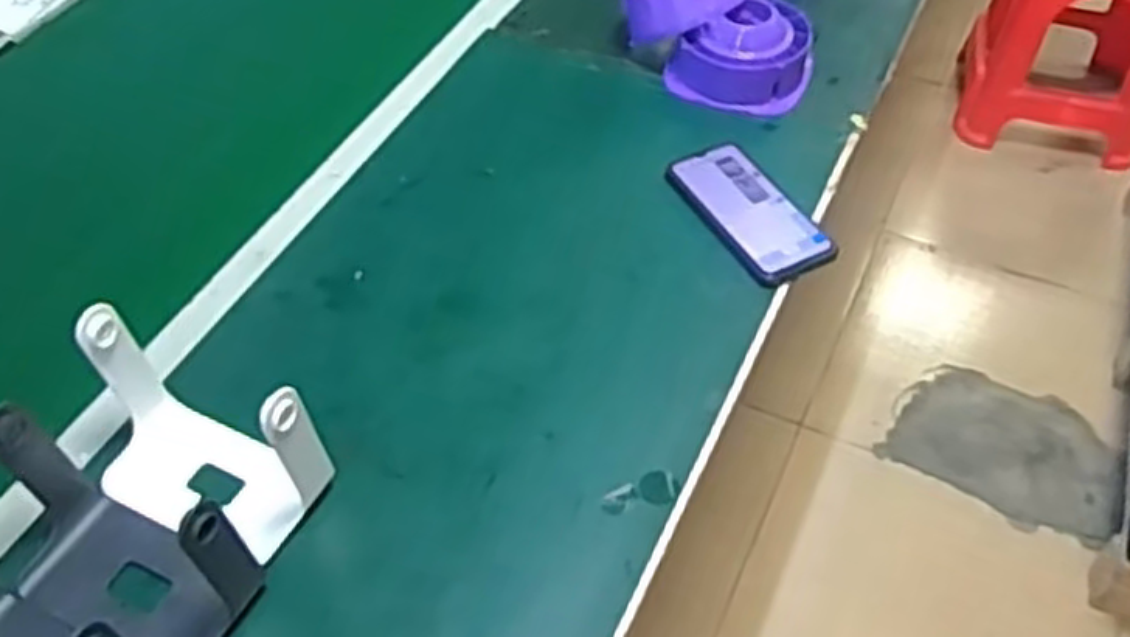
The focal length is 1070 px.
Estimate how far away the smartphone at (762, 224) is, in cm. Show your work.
Edges: (689, 156), (806, 271)
Real size across the view ≈ 14.3 cm
Apparent size = sqrt((806 - 689)^2 + (271 - 156)^2) = 164 px
Depth = focal length * real size / apparent size = 1070 * 14.3 / 164 = 93.3 cm
